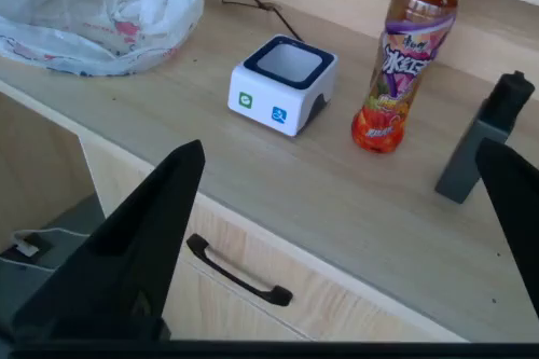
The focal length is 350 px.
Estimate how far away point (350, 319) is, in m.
0.347
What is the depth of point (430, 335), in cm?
30.0
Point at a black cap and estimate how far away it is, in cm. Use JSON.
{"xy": [507, 100], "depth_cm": 32.3}
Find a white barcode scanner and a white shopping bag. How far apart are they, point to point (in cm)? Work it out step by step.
White barcode scanner: at (282, 84), depth ~ 39.9 cm
White shopping bag: at (92, 19), depth ~ 55.0 cm
Offset in the image plane ~ 34.5 cm
Depth offset = 55.0 - 39.9 = 15.1 cm
Straight-line distance = sqrt(offset in the image plane**2 + depth offset**2) = sqrt(34.5**2 + 15.1**2) = 37.7 cm
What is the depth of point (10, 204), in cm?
115.6
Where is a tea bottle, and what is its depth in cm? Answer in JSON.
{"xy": [402, 68], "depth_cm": 35.5}
